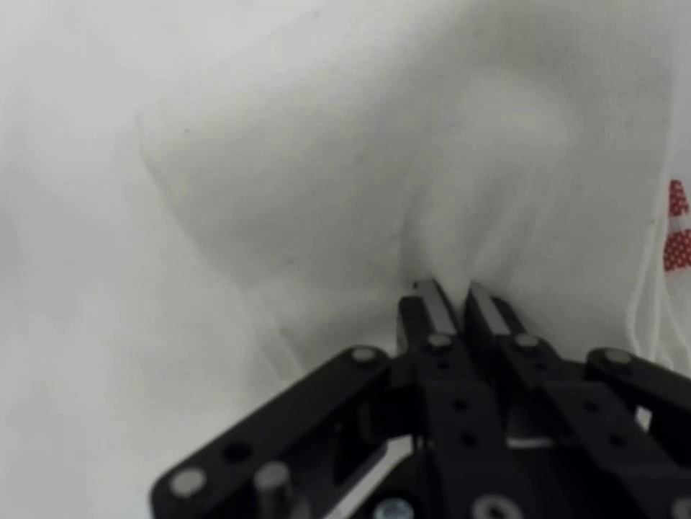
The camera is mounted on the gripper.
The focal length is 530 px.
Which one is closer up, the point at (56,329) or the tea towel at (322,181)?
The tea towel at (322,181) is closer.
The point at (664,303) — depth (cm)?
Somewhere near 16.3 centimetres.
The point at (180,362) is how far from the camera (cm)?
Roughly 21.2 centimetres.
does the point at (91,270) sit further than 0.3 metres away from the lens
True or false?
false
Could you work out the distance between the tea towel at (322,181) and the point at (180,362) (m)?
Approximately 0.102 metres.
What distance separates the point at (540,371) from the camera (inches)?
Roughly 4.6 inches from the viewpoint.
